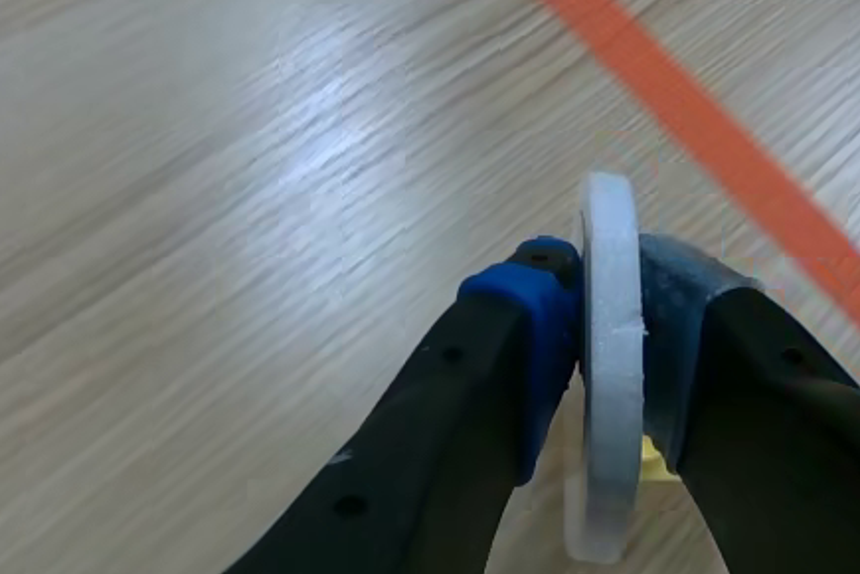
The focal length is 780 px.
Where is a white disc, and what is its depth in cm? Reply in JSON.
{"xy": [603, 478], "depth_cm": 12.8}
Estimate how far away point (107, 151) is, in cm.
17.9
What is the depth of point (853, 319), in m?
0.21
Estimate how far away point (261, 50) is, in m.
0.20
